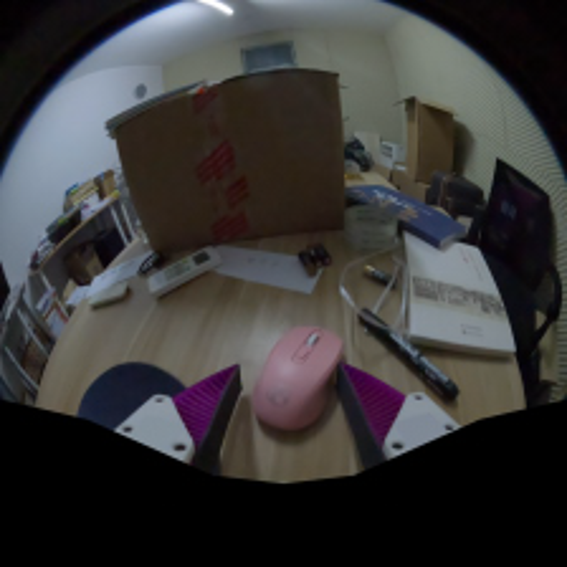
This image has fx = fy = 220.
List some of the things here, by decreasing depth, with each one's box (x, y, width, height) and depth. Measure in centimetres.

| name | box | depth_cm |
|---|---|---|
| cardboard box | [377, 142, 28, 28] | 254.9 |
| cardboard box | [392, 167, 38, 35] | 186.7 |
| cardboard box | [400, 96, 56, 86] | 113.2 |
| white paper sheet | [86, 253, 63, 46] | 41.8 |
| blue book | [347, 185, 119, 63] | 37.2 |
| white paper sheet | [215, 246, 106, 48] | 34.1 |
| white remote control | [147, 248, 73, 48] | 32.9 |
| cardboard box | [109, 68, 235, 185] | 31.6 |
| white book | [405, 233, 111, 124] | 21.8 |
| black marker pen | [359, 309, 99, 91] | 14.9 |
| pink computer mouse | [251, 327, 91, 103] | 14.7 |

